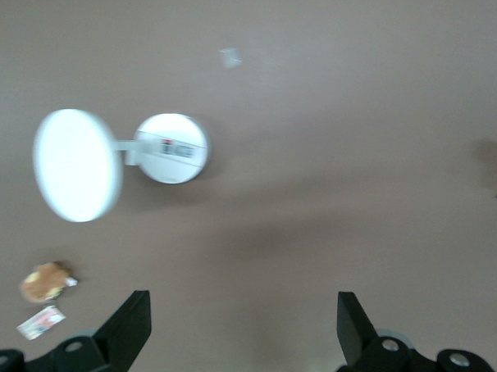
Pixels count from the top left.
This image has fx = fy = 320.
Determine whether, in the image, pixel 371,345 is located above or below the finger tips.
Pixel 371,345 appears below the finger tips in the image.
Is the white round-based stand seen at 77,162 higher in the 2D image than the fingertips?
Yes.
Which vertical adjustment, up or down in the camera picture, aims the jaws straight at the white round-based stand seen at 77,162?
Up, toward the white round-based stand seen at 77,162.
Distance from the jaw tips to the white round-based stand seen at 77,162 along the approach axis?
The white round-based stand seen at 77,162: 16 cm.
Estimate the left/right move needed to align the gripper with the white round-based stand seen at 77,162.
Probably 18 cm to the left.
